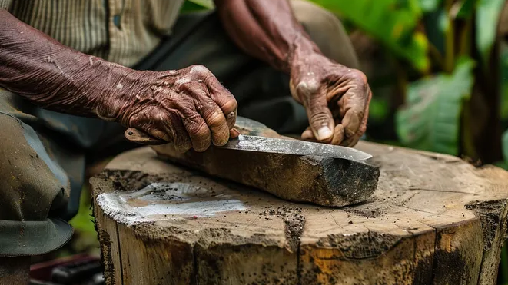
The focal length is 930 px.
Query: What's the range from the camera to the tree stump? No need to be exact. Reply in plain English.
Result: The tree stump has a depth from the camera of 102 centimetres.
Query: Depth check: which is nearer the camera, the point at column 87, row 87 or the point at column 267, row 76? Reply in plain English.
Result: Between the point at column 87, row 87 and the point at column 267, row 76, the lens is nearest to the point at column 87, row 87.
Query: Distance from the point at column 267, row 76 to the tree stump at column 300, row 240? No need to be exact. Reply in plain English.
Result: A straight line from the tree stump at column 300, row 240 to the point at column 267, row 76 would be 49 centimetres long.
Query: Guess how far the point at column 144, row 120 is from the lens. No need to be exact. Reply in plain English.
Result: The point at column 144, row 120 lies at roughly 113 centimetres from the camera.
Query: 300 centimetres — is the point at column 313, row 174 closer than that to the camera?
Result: Yes.
